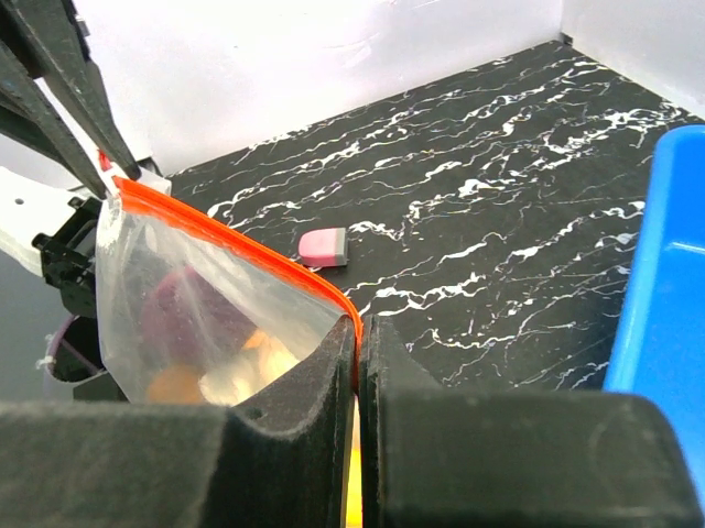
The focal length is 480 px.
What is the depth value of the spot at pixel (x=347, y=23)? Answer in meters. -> Around 0.694 m.
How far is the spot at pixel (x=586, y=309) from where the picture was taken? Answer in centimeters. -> Around 45.1 cm.
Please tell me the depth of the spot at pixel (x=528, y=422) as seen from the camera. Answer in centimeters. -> Around 3.2 cm.
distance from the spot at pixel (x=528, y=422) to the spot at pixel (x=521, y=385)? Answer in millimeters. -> Around 415 mm.
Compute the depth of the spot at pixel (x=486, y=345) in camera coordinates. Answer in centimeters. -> Around 44.4 cm.
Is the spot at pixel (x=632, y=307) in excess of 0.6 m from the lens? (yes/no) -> No.
